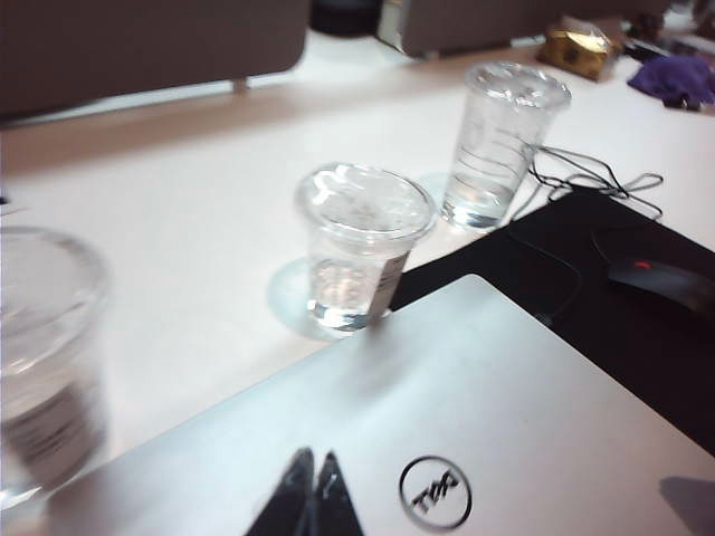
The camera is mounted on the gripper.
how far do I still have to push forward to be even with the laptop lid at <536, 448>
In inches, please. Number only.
6.0
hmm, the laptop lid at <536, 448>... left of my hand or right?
right
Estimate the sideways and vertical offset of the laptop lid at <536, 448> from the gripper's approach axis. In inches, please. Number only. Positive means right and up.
(4.3, -6.4)
